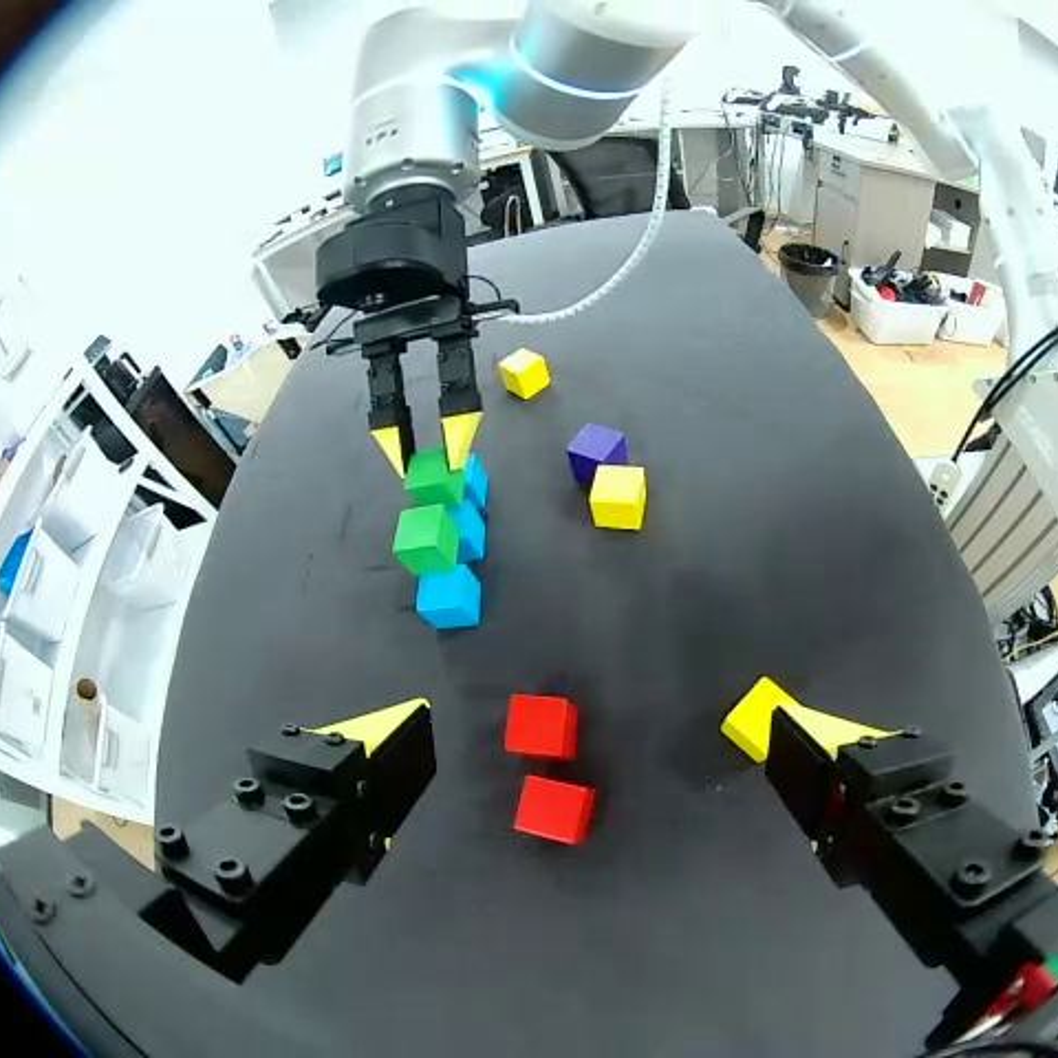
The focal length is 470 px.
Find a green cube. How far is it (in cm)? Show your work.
Position in the image: (428, 534)
Edges: (425, 508), (425, 574)
Size in pixels = 574 − 508 = 66 px
Actual size ≈ 3.9 cm
Distance from the camera = focal length × actual size / size in pixels = 470 × 3.9 / 66 = 27.8 cm
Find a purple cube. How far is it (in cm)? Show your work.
Position in the image: (600, 446)
Edges: (571, 468), (620, 434)
Size in pixels = √((620 − 571)² + (468 − 434)²) = 60 px
Actual size ≈ 4.1 cm
Distance from the camera = focal length × actual size / size in pixels = 470 × 4.1 / 60 = 32.1 cm
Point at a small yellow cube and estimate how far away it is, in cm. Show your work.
Position in the image: (618, 486)
Edges: (617, 466), (617, 527)
Size in pixels = 527 − 466 = 61 px
Actual size ≈ 4.0 cm
Distance from the camera = focal length × actual size / size in pixels = 470 × 4.0 / 61 = 30.8 cm
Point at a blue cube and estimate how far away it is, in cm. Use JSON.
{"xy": [448, 596], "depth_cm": 26.6}
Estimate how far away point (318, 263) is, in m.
0.183
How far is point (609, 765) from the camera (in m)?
0.229
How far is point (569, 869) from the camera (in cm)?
19.8
